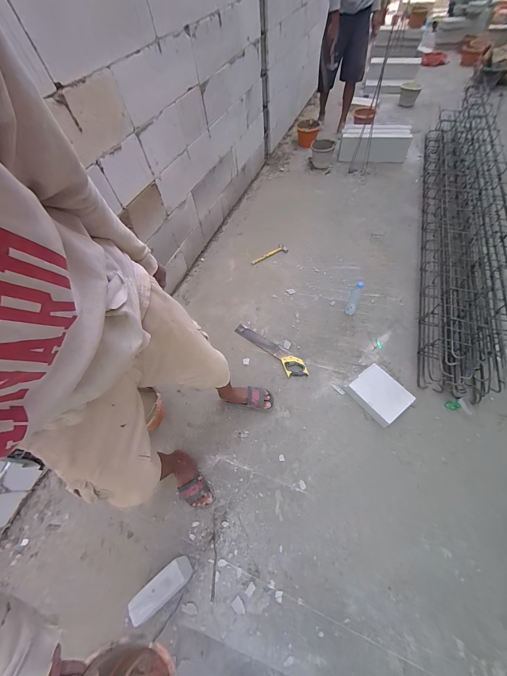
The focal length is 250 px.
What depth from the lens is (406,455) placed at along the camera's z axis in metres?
1.150

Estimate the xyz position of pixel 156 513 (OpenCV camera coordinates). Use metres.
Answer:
(-0.419, 0.777, 1.104)

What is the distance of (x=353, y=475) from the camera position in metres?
1.099

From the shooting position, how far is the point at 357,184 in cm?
233.4

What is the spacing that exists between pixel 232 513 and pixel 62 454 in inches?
32.38

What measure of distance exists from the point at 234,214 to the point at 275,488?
2084 millimetres

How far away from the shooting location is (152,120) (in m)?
1.211

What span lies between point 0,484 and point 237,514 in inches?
38.55

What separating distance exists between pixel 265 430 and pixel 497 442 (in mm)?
1074

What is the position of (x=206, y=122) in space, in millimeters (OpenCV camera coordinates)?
(-276, -1313, 1573)

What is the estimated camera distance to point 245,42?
5.693 feet

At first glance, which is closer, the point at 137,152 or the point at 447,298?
the point at 137,152

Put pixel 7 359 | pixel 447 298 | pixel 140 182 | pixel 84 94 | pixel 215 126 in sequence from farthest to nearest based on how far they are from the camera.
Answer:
pixel 215 126 > pixel 447 298 > pixel 140 182 > pixel 84 94 > pixel 7 359

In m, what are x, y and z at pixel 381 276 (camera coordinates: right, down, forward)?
(0.910, -0.429, 1.757)

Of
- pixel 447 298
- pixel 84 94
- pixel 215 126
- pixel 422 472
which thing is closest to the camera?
pixel 84 94

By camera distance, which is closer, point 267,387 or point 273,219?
point 267,387

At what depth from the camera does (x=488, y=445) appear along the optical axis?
112.5cm

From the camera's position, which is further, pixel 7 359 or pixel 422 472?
pixel 422 472

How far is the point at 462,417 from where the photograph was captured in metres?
1.199

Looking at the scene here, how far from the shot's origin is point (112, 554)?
104.1 cm

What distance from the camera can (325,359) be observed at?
4.720 ft

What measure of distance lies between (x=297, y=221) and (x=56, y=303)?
2.180 metres

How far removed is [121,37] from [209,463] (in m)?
1.789
